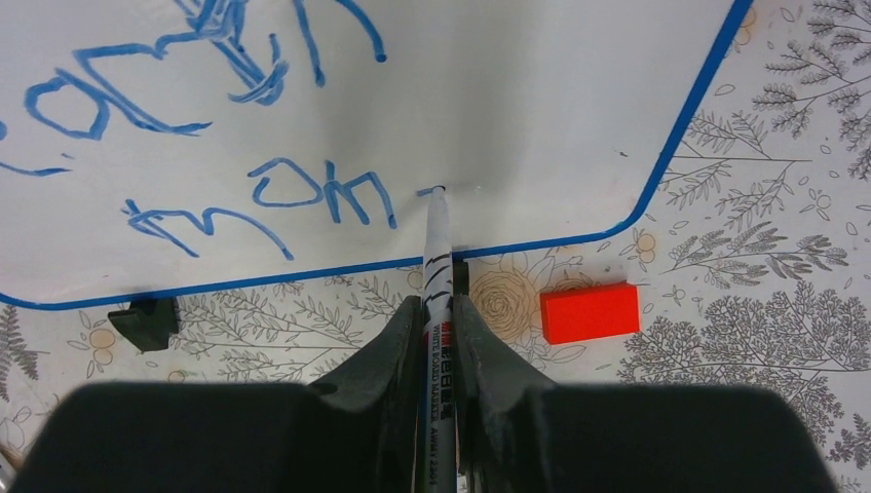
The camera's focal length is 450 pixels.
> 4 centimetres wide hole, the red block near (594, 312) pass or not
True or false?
true
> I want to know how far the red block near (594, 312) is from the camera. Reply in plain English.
The camera sees the red block near (594, 312) at a depth of 24 centimetres.
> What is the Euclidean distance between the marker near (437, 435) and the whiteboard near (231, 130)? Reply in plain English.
The actual distance between the marker near (437, 435) and the whiteboard near (231, 130) is close to 11 centimetres.
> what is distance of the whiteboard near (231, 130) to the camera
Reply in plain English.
The whiteboard near (231, 130) appears at a camera distance of 14 centimetres.
